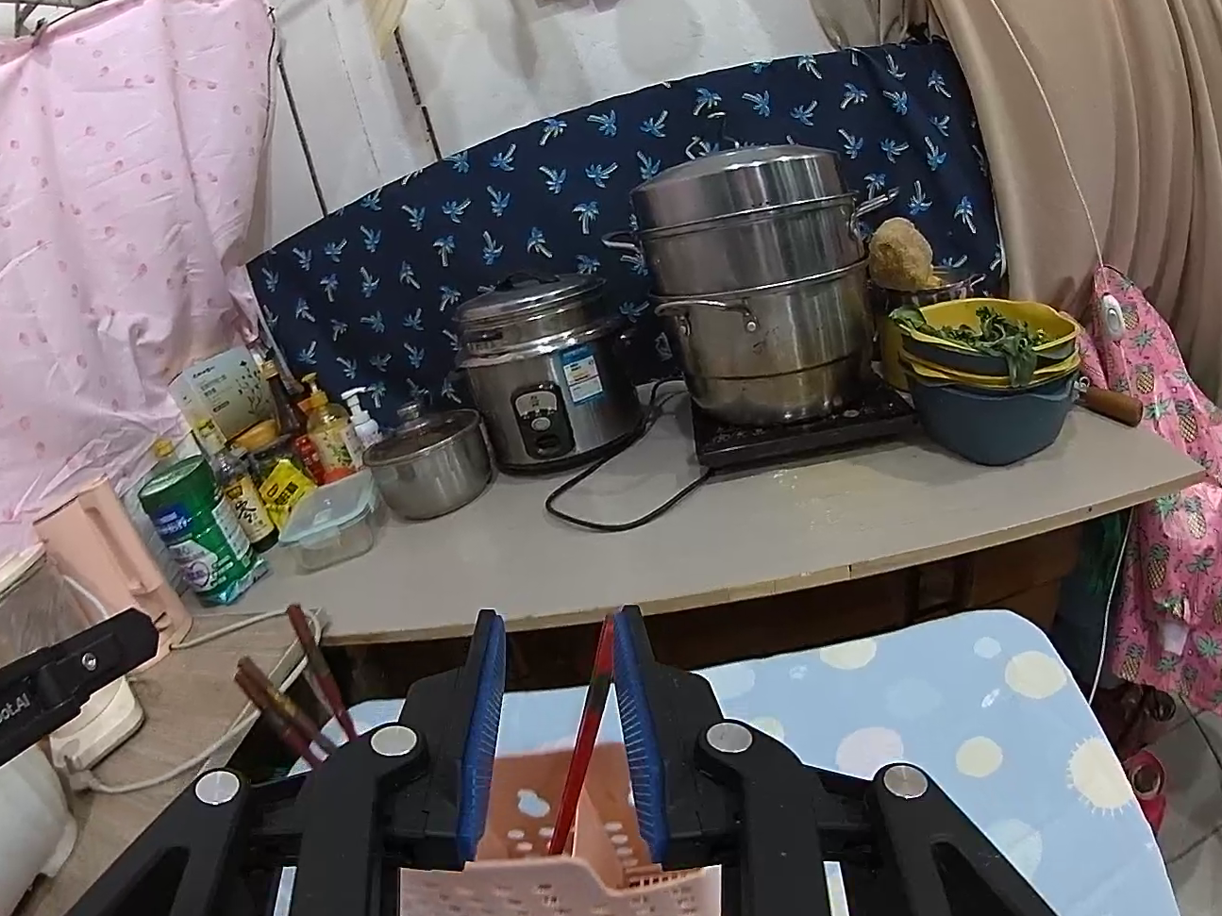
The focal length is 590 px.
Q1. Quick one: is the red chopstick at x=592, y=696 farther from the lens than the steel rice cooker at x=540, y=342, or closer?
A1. Closer

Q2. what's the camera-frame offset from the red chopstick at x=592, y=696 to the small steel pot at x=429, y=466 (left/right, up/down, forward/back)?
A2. Left by 7.7 inches, up by 4.7 inches, forward by 22.6 inches

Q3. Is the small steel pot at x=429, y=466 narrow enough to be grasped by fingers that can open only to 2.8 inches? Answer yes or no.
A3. No

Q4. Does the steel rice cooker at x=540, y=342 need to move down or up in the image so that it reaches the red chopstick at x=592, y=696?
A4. Down

